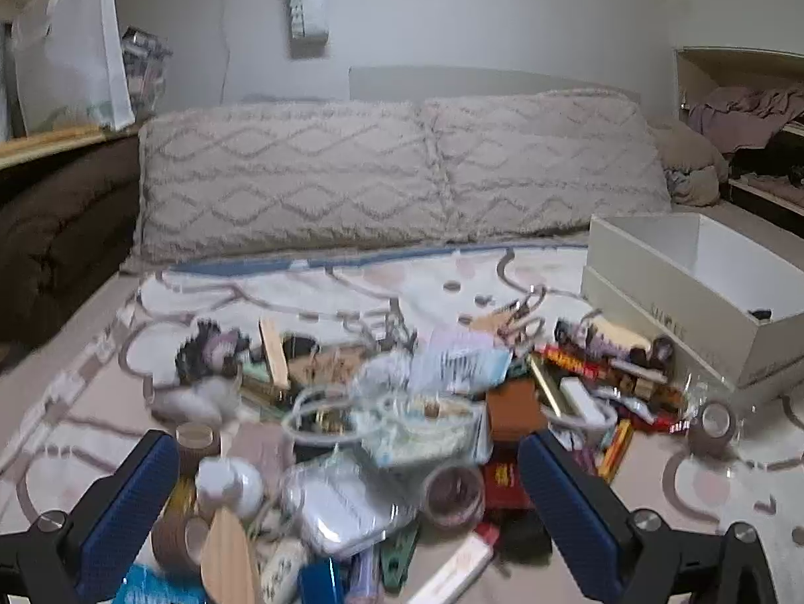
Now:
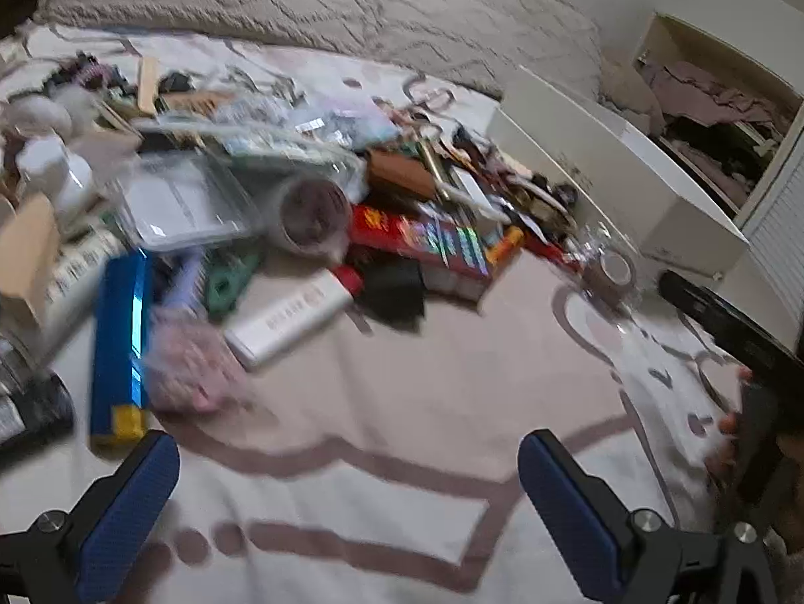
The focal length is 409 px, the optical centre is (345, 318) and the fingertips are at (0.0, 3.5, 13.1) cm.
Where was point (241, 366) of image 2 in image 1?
out of view
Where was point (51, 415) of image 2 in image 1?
out of view
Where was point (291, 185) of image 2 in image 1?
[434, 475]
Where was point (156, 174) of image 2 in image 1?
[317, 477]
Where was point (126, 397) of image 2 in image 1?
out of view
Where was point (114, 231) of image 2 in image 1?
[299, 539]
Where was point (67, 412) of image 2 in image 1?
out of view
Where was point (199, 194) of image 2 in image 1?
[356, 489]
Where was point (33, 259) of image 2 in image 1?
[249, 588]
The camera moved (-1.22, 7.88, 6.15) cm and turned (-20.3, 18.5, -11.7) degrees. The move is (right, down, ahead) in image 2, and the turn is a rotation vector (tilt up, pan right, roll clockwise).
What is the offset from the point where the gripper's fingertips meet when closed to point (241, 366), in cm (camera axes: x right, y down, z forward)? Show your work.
Match in image 1: out of view, so can't triangulate
Depth ≈ 16.6 cm
Right of the camera ≈ -4.4 cm
Down from the camera ≈ 2.0 cm
Offset = (right, down, depth) - fingertips = (-4.4, 2.0, 16.6) - (0.0, 3.5, 13.1) = (-4.4, -1.5, 3.5) cm
Between the fingers? no
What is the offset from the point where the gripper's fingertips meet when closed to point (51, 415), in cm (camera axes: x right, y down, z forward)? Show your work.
Match in image 1: out of view, so can't triangulate
Depth ≈ 11.3 cm
Right of the camera ≈ -10.3 cm
Down from the camera ≈ 3.4 cm
Offset = (right, down, depth) - fingertips = (-10.3, 3.4, 11.3) - (0.0, 3.5, 13.1) = (-10.3, -0.1, -1.8) cm
Between the fingers? no
